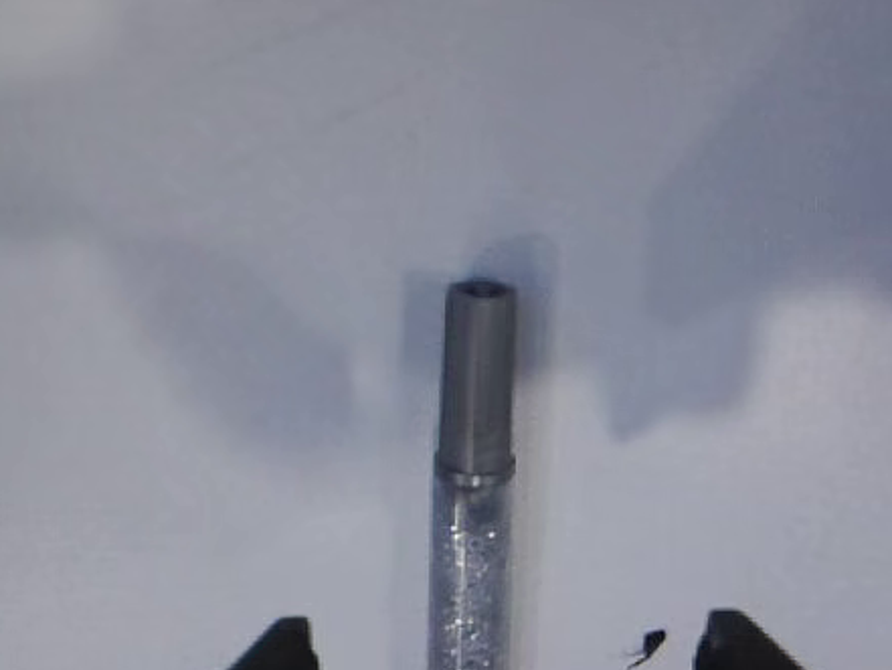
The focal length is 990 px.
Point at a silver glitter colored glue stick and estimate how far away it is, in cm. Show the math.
Pixel: (472, 592)
Edge pixels: (430, 590), (507, 594)
Apparent span = √((507 - 430)² + (594 - 590)²) = 77 px
True span ≈ 1.4 cm
Depth = focal length × true span / apparent span = 990 × 1.4 / 77 = 18.0 cm
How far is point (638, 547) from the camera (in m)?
0.180
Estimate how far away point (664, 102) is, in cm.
15.1
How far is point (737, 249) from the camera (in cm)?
15.8
